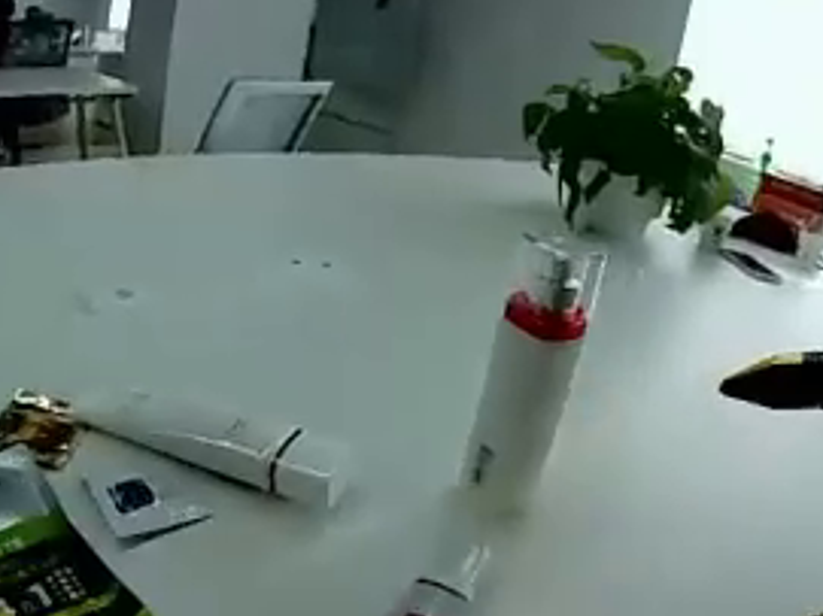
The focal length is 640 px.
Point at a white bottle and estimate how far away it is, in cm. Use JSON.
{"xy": [545, 317], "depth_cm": 32.4}
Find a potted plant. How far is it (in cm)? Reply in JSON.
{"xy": [639, 135], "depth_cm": 97.1}
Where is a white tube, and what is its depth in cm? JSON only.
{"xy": [296, 462], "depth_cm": 34.3}
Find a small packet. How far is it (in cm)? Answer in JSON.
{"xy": [37, 423], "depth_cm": 35.8}
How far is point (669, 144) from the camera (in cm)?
95.8
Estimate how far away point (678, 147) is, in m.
0.959
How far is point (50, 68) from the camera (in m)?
2.720
